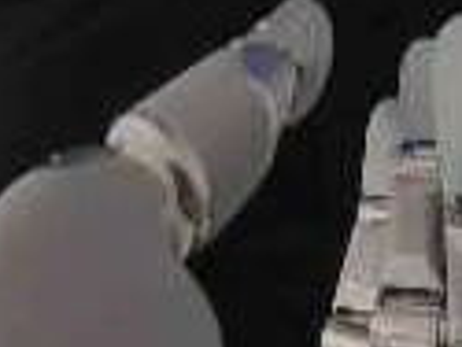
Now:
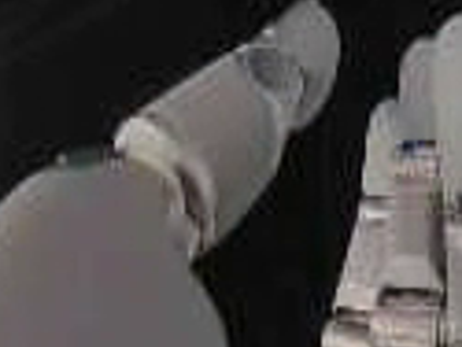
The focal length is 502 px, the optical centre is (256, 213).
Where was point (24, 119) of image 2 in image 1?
[32, 124]
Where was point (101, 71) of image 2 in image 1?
[110, 80]
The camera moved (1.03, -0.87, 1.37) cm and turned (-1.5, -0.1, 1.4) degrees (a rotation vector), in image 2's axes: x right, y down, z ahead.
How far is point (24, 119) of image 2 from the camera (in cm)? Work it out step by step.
In image 1: (32, 124)
Lens distortion: too large to triangulate
Estimated depth ≈ 108.5 cm
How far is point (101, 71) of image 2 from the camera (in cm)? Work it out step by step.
In image 1: (110, 80)
Lens distortion: too large to triangulate
Estimated depth ≈ 101.8 cm
